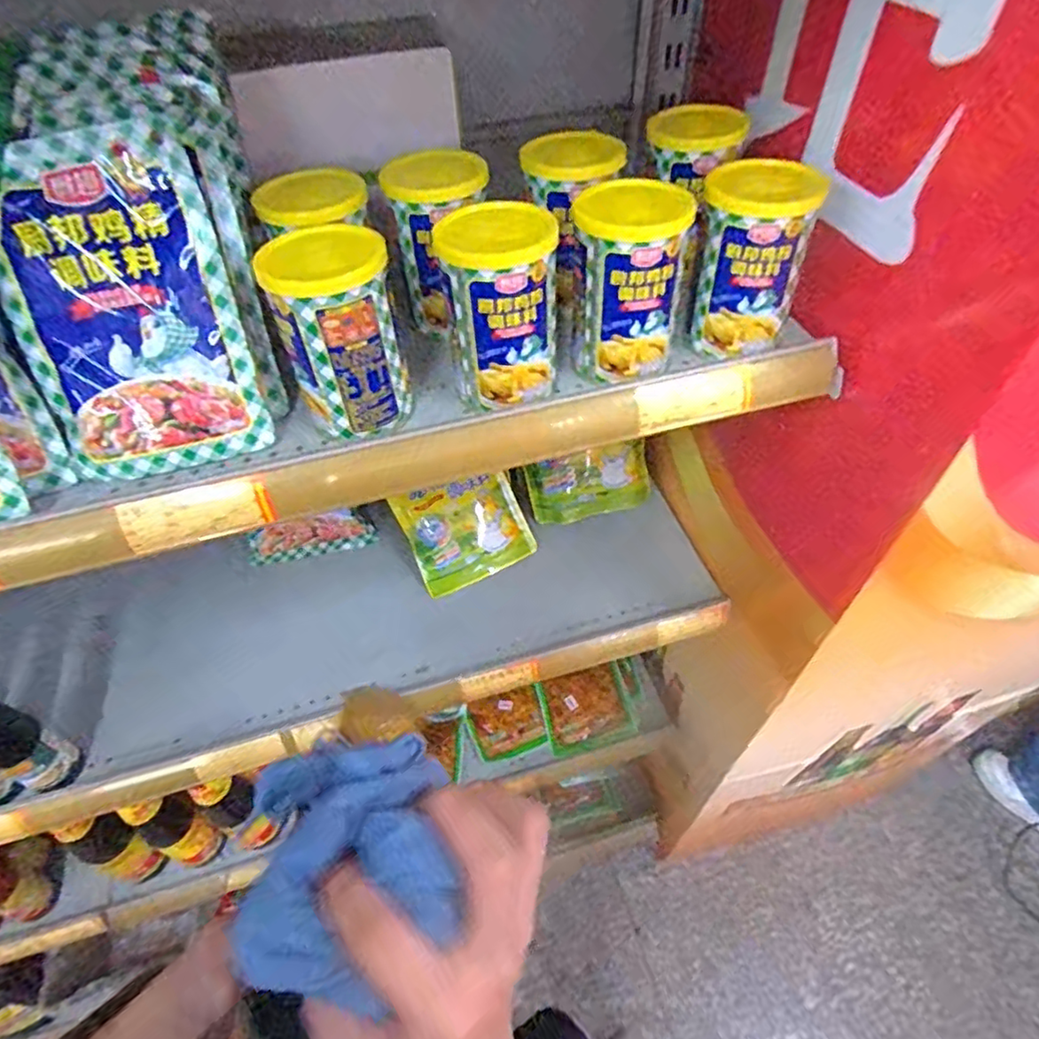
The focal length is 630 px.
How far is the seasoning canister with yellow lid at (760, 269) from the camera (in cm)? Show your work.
Edge pixels: (768, 158), (751, 354)
Real size ≈ 13.7 cm
Apparent size = √((768 - 751)² + (354 - 158)²) = 197 px
Depth = focal length × real size / apparent size = 630 × 13.7 / 197 = 43.8 cm
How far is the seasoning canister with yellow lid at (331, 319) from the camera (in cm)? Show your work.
Edge pixels: (314, 226), (351, 439)
Real size ≈ 13.7 cm
Apparent size = √((351 - 314)² + (439 - 226)²) = 216 px
Depth = focal length × real size / apparent size = 630 × 13.7 / 216 = 40.0 cm
